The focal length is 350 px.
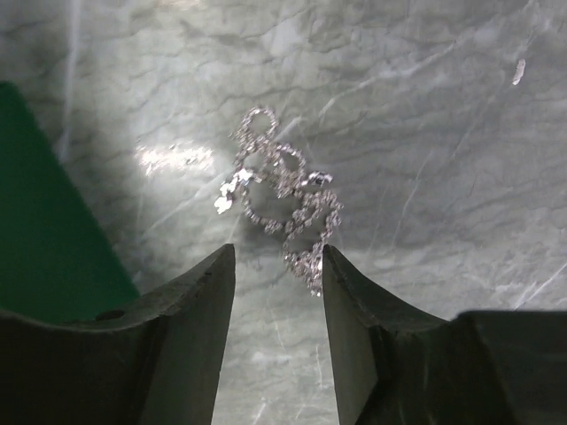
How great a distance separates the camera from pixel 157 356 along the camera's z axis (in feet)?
0.212

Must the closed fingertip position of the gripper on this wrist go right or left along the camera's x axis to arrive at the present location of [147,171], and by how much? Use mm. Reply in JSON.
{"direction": "left", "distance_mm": 54}

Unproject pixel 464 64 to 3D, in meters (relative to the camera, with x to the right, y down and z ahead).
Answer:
(0.064, -0.054, 0.126)

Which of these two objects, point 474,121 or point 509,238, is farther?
point 509,238

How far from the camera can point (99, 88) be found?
128 millimetres

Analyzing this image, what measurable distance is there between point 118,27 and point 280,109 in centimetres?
6.2

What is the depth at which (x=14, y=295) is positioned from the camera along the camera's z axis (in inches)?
4.24

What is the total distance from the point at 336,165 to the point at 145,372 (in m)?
0.106

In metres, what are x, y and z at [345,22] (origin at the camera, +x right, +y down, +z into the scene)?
(0.019, -0.065, 0.119)

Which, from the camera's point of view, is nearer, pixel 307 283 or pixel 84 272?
pixel 84 272

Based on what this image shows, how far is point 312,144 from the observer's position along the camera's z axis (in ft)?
0.458

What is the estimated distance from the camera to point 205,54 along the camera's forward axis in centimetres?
12.3

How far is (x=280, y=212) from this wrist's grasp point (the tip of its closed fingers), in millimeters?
18

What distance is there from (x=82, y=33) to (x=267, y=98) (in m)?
0.067

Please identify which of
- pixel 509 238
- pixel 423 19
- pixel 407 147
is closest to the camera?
pixel 423 19

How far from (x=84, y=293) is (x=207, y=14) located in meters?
0.115

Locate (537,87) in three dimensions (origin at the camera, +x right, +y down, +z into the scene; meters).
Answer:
(0.094, -0.047, 0.130)

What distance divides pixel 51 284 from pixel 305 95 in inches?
4.52

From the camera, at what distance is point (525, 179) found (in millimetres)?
148

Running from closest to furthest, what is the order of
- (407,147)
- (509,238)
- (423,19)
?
(423,19) < (407,147) < (509,238)

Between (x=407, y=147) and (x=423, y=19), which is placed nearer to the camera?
(x=423, y=19)

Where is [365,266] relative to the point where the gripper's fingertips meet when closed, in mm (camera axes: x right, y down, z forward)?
(42, 8, 20)

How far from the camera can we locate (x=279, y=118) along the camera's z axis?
13.4cm

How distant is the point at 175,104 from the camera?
0.131 metres

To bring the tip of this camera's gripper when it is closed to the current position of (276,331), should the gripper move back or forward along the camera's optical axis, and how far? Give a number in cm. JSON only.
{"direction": "forward", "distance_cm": 4.0}

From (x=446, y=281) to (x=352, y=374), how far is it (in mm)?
118

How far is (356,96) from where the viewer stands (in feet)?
0.430
